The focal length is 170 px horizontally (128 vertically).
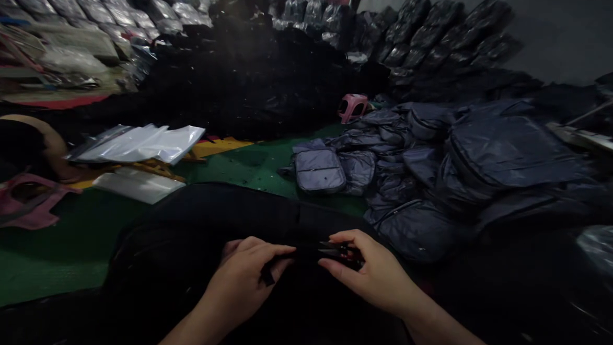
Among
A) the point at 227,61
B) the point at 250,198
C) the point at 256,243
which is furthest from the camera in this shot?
the point at 227,61

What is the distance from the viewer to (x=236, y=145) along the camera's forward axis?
1.602 m

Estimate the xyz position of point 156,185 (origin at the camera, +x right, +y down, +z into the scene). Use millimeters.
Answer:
(-932, 109, 1015)

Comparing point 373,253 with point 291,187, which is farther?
point 291,187

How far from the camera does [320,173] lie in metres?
1.212

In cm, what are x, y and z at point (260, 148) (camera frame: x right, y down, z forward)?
(-45.5, -31.6, 165.0)

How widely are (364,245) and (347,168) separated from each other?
3.727ft

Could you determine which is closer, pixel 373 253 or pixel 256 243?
pixel 373 253

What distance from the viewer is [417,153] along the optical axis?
109.0 centimetres

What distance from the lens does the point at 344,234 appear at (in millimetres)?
238

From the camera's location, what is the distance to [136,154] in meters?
0.893

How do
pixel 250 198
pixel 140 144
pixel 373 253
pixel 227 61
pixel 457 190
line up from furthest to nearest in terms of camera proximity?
pixel 227 61 → pixel 140 144 → pixel 457 190 → pixel 250 198 → pixel 373 253

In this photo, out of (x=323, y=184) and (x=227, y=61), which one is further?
(x=227, y=61)

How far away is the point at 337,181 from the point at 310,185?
19.1 centimetres

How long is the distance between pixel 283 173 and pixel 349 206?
600 mm

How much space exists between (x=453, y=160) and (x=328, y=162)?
73.3 centimetres

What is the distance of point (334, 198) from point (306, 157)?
47.3 cm

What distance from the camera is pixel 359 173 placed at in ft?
3.998

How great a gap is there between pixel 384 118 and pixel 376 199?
94.9 centimetres

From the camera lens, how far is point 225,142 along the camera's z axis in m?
1.598

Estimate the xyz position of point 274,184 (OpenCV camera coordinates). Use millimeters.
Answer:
(-246, 119, 1267)

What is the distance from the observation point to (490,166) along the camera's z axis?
787 millimetres

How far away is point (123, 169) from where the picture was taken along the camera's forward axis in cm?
111.6
